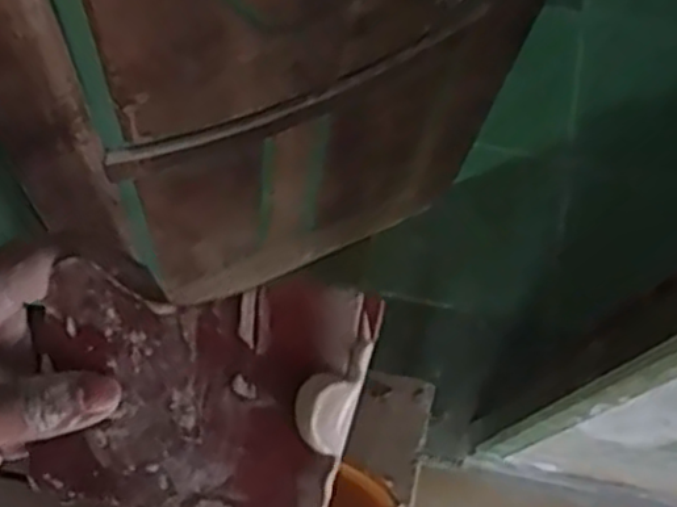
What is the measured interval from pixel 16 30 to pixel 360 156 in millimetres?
792

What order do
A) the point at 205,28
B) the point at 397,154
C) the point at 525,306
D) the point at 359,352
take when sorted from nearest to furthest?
the point at 359,352, the point at 205,28, the point at 397,154, the point at 525,306

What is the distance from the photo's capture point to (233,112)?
3.871ft

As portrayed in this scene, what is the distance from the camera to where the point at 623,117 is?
7.219ft

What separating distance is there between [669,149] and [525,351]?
679mm

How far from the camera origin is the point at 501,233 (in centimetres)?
187.4

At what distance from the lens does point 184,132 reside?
1163 millimetres

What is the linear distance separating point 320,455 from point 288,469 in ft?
0.04

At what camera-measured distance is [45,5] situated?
0.83 metres

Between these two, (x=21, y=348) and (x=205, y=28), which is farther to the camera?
(x=205, y=28)

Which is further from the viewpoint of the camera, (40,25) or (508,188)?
(508,188)

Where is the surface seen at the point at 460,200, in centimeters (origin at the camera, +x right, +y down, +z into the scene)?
(25.0, -10.9, 189.4)

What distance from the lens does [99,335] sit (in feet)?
0.97

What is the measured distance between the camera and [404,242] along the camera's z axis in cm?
191.7

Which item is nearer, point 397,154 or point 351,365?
point 351,365

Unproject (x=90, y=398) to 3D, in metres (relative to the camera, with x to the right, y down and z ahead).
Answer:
(-0.083, 0.048, 0.295)

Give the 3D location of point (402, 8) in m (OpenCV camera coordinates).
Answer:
(0.080, -0.310, 1.163)

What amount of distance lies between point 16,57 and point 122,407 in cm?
65.4

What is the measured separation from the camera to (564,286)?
181.7cm

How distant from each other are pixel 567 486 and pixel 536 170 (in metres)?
0.63

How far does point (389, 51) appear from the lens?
124.2cm

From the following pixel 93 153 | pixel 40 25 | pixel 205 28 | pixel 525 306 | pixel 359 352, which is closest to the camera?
pixel 359 352

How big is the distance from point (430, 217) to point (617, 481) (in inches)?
24.75
